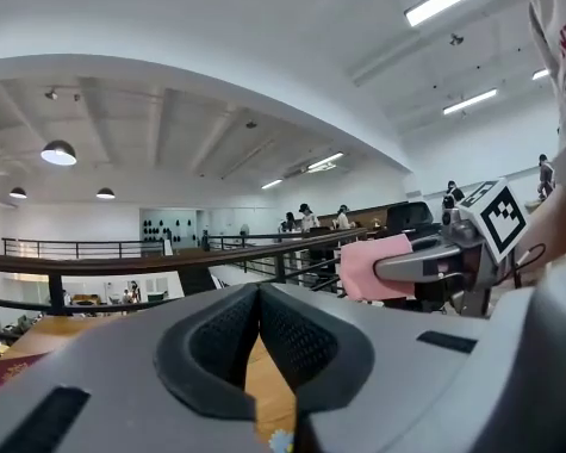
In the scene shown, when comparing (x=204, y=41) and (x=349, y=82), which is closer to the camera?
(x=204, y=41)

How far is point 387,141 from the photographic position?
10.263 ft

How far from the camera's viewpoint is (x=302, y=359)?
79mm

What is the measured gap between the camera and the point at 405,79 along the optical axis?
2.44 meters

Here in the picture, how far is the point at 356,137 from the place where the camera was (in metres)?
2.15

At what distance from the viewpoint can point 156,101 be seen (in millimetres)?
2324

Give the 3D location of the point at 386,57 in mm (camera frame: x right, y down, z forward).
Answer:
(1789, -2571, 1966)

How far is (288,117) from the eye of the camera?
152.8cm

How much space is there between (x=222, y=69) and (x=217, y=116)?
2.64 m

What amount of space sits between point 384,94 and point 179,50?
12.496 feet

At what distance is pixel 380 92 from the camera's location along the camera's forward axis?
9.229 feet

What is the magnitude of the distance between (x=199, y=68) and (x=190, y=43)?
29.4cm

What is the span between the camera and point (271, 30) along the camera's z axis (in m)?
1.36

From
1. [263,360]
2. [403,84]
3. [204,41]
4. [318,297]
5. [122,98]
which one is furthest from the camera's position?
[403,84]

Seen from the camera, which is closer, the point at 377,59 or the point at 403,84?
the point at 377,59

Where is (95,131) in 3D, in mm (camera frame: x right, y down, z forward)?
(-4118, -1960, 2351)

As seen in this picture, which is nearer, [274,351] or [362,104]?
[274,351]

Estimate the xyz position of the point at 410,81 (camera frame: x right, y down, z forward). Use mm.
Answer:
(2607, -2641, 2489)

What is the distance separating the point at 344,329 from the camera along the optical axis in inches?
2.67

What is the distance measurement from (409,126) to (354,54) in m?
2.96

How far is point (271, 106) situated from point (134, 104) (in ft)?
10.12

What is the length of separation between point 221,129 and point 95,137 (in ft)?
10.16

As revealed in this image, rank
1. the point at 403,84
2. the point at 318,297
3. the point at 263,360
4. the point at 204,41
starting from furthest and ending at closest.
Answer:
the point at 403,84 → the point at 204,41 → the point at 263,360 → the point at 318,297
